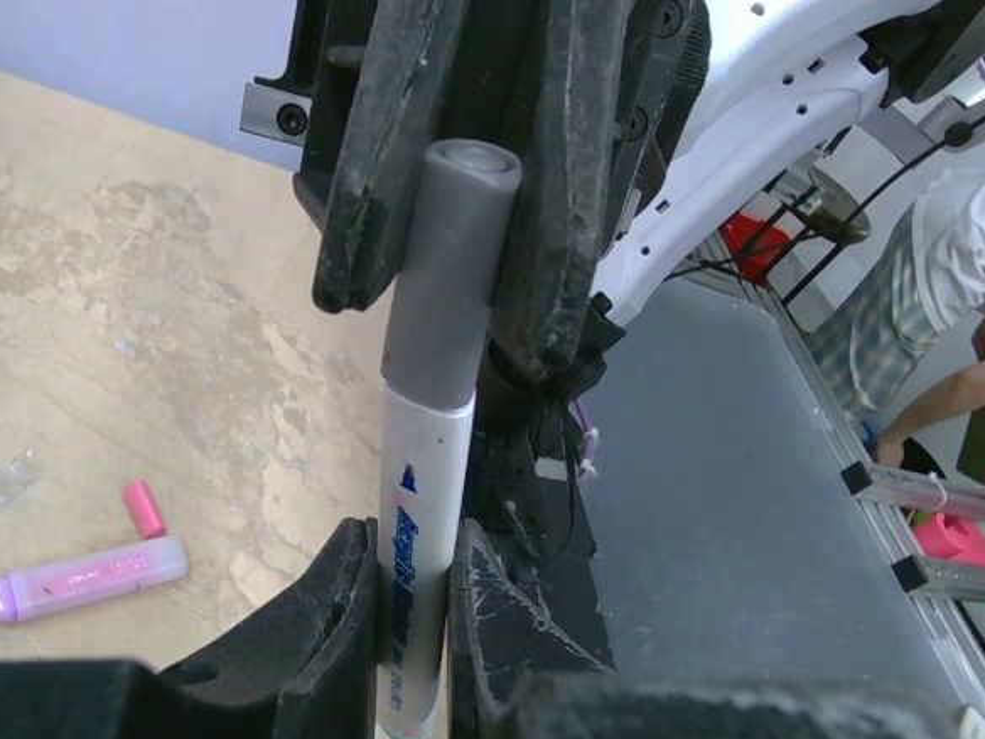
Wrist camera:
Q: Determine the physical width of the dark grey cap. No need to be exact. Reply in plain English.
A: About 11 mm.
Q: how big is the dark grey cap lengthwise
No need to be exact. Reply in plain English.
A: close to 34 mm
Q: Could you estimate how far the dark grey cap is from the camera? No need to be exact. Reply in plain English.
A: About 83 mm.
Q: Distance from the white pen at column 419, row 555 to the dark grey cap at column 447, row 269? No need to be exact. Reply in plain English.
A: roughly 49 mm
